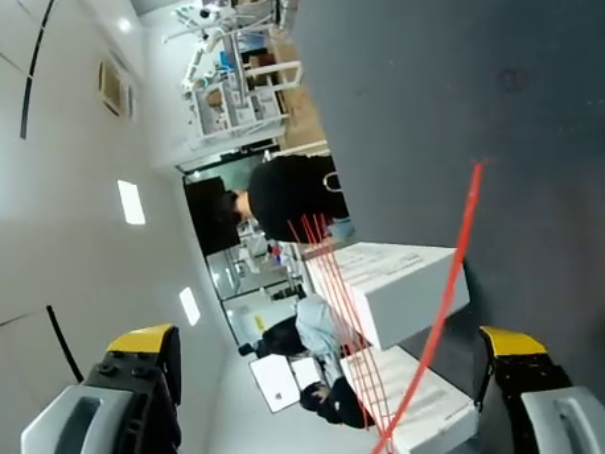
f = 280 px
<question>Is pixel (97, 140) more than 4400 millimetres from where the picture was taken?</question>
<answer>No.</answer>
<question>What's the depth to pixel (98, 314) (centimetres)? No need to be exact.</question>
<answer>199 centimetres.</answer>
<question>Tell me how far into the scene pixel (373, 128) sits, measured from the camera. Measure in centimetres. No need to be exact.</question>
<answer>Roughly 33 centimetres.</answer>
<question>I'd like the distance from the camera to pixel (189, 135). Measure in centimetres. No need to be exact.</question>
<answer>Maybe 441 centimetres.</answer>
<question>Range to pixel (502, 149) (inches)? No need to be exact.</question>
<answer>I'd say 6 inches.</answer>
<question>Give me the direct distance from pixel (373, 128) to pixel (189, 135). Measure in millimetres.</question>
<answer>4801 millimetres or so.</answer>
